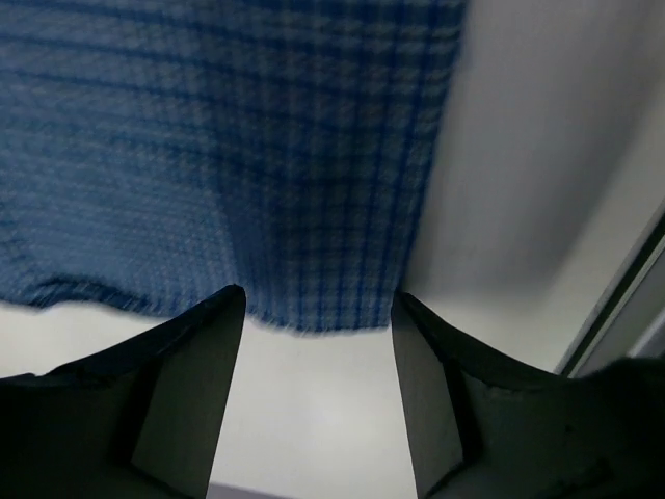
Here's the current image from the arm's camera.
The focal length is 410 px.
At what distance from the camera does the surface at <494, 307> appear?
about 0.148m
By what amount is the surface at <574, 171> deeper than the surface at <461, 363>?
about 0.027m
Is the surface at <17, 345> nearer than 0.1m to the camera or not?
no
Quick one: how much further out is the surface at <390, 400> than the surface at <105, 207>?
about 0.066m
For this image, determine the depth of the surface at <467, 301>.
about 0.148m
